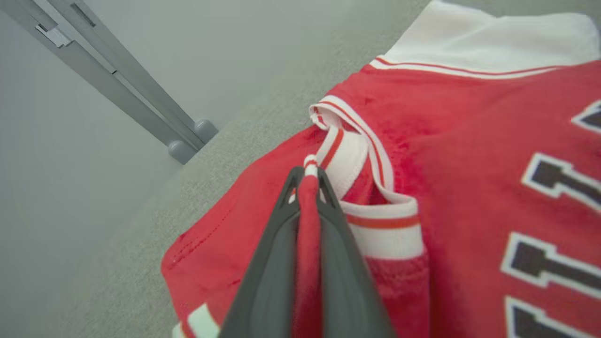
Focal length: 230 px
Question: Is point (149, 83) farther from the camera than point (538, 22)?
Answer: yes

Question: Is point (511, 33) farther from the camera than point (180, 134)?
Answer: no

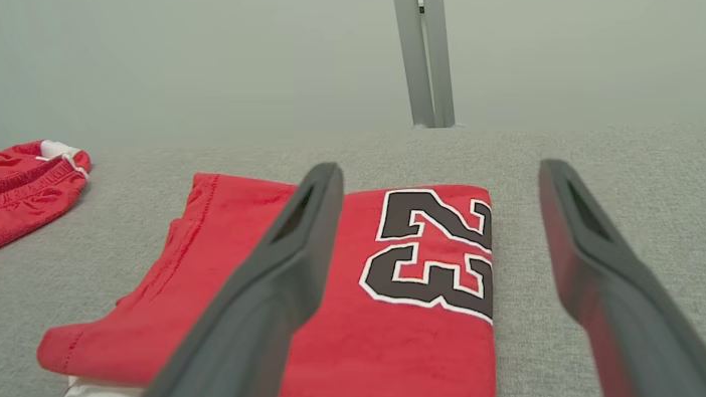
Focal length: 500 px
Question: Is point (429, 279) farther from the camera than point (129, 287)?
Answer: no

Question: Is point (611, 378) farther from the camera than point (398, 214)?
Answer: no

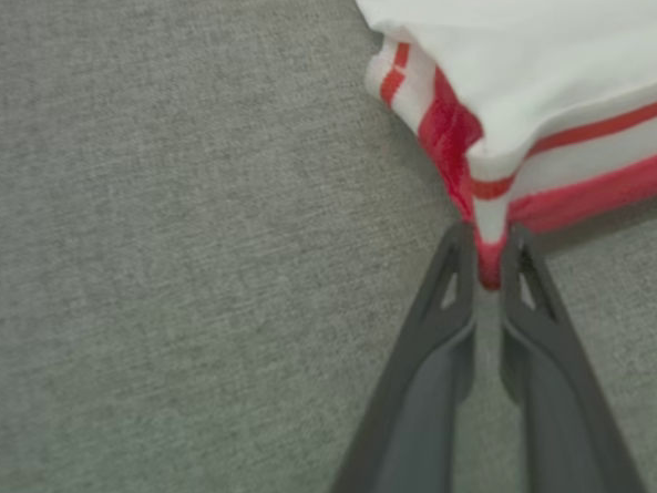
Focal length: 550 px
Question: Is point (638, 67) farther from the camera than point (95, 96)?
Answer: no

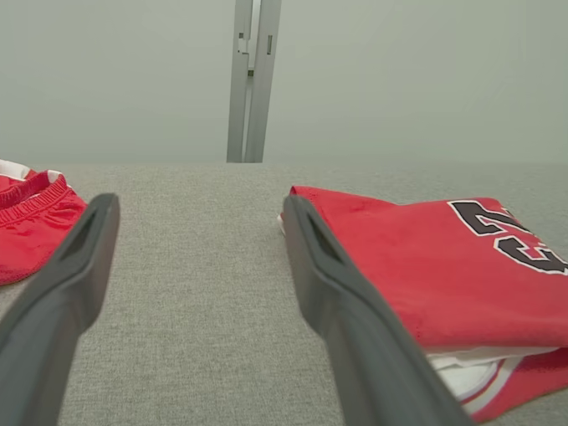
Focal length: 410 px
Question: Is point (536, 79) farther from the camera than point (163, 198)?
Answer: yes

